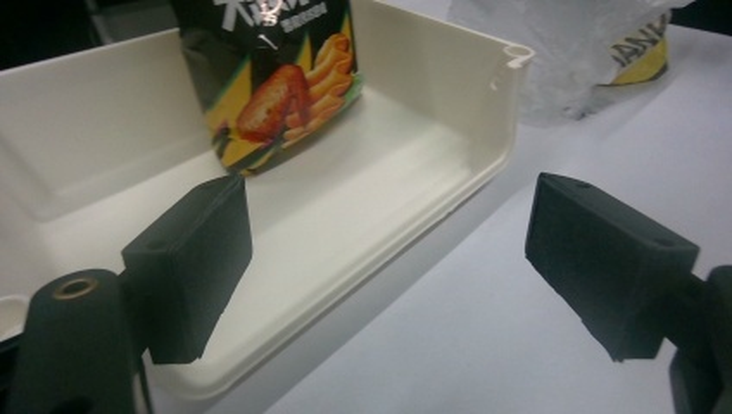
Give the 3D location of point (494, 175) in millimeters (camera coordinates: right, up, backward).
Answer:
(85, 21, -248)

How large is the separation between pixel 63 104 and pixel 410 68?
0.244 metres

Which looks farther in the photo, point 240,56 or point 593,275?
point 240,56

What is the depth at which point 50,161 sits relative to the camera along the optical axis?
0.765 ft

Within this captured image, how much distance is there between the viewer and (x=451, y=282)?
0.674 feet

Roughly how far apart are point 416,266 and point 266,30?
0.159 m

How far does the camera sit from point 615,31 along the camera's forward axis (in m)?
0.289

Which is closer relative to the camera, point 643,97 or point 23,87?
point 23,87

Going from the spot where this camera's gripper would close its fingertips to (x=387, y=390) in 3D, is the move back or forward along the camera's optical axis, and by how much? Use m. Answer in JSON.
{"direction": "forward", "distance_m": 0.055}

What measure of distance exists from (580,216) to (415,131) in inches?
9.42

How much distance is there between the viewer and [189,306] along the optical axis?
7.4 centimetres

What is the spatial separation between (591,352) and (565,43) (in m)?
0.240

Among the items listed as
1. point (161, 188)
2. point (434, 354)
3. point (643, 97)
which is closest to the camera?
point (434, 354)

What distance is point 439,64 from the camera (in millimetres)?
292

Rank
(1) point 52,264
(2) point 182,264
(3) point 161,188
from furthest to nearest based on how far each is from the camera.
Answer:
(3) point 161,188 → (1) point 52,264 → (2) point 182,264

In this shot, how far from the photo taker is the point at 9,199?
0.221 meters

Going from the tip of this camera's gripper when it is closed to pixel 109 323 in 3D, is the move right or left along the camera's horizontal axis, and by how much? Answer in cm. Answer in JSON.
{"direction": "left", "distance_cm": 4.5}

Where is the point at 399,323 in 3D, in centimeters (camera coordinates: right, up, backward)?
(1.7, -5.8, -18.6)

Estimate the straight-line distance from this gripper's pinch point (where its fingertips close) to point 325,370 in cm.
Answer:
10.2

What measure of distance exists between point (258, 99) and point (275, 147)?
37mm

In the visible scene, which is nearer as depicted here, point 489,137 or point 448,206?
point 448,206

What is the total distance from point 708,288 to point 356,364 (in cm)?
13.6

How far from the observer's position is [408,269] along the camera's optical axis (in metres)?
0.211

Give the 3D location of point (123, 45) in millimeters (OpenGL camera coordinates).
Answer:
(-154, 102, -235)

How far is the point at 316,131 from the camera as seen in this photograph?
311 mm

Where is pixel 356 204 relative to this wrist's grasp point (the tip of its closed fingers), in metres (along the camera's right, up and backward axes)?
(-0.011, -0.003, -0.143)

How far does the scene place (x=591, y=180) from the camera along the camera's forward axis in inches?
10.73
